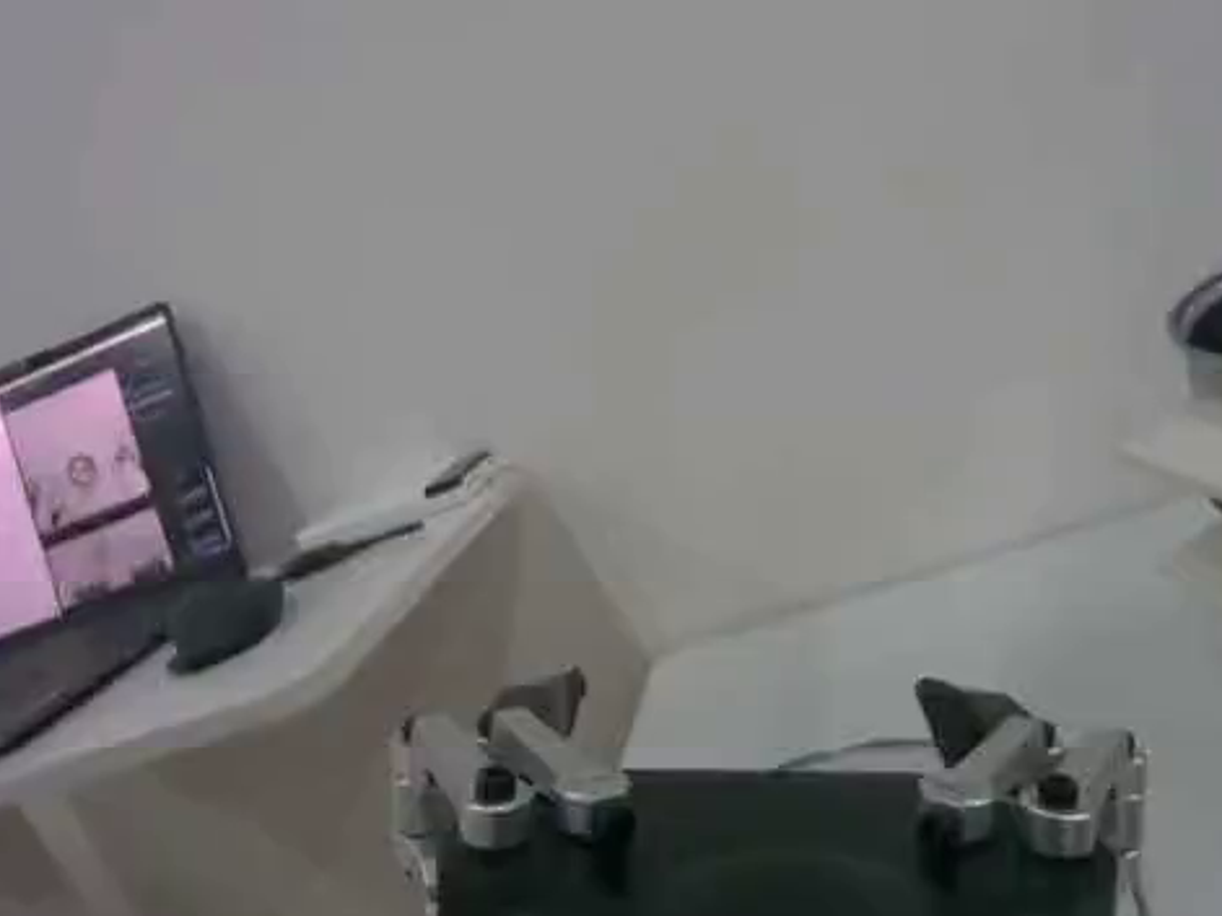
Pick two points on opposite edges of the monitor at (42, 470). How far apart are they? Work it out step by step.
Physical size ≈ 24.6 cm
Endpoints: (11, 366), (85, 609)
Apparent size = √((85 - 11)² + (609 - 366)²) = 254 px
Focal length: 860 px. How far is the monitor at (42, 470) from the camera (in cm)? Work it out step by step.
Depth = focal length · physical size / apparent size = 860 · 24.6 / 254 = 83.3 cm
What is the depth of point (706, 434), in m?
0.750
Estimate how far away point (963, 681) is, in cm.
58.8
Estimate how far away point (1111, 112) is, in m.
0.620
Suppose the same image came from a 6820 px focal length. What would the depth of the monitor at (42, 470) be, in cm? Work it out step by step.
Depth = focal length · physical size / apparent size = 6820 · 24.6 / 254 = 660.5 cm
